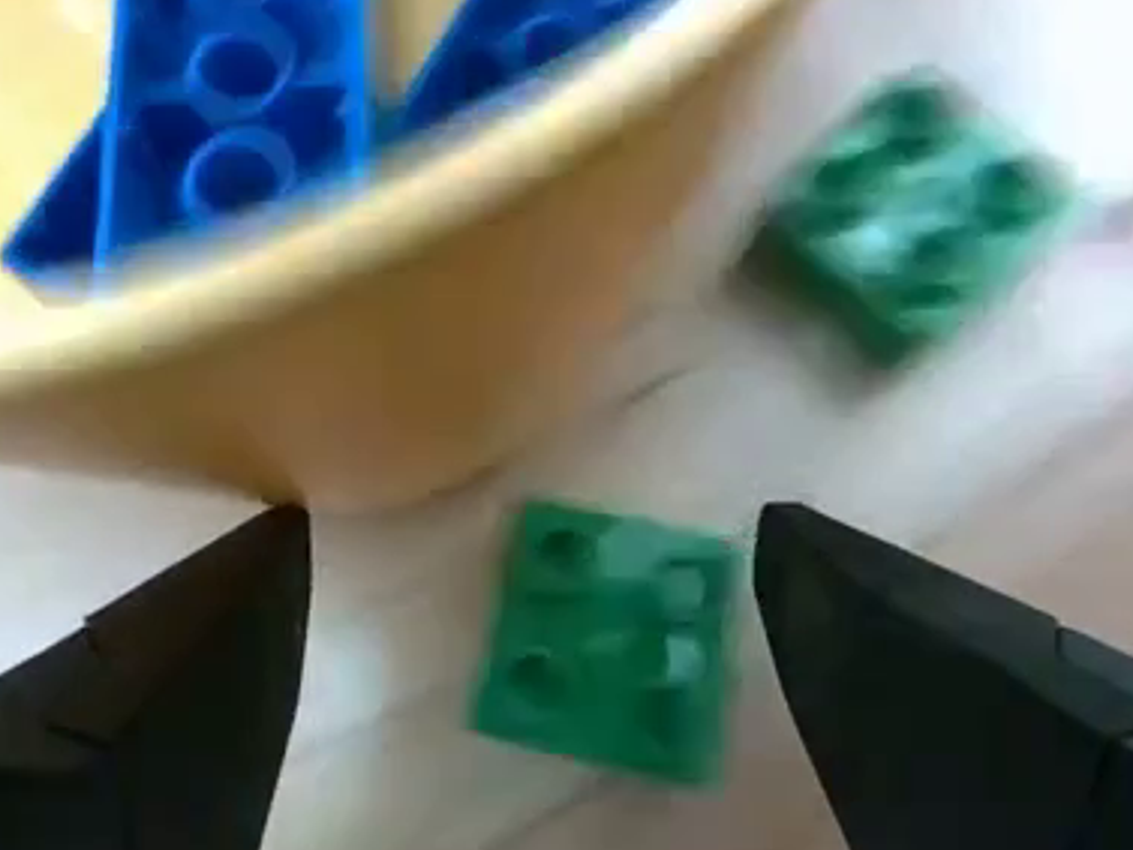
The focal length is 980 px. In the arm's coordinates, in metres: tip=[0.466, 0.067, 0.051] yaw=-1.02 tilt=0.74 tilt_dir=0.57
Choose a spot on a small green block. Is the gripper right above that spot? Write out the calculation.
Small green block: at (605, 677)
Spot straight below the gripper: (518, 594)
Error right in the image ≈ 0.011 m
Error up in the image ≈ -0.010 m
Image right, in the arm's axes = (cos(yaw), sin(yaw)) = (cos(-1.02), sin(-1.02)) = (0.523, -0.852)
Image up, in the arm's axes = (-sin(yaw), cos(yaw)) = (0.852, 0.523)
Move = error right × image right + error up × image up = 0.011 × (0.523, -0.852) + (-0.010) × (0.852, 0.523) = (-0.003, -0.015) m
Target = tip + move = (0.466, 0.067) + (-0.003, -0.015) = (0.463, 0.052) m
Length of the move = √((-0.003)² + (-0.015)²) = 0.015 m
Lined up (within 0.02 m)? 0.015 < 0.02, so yes
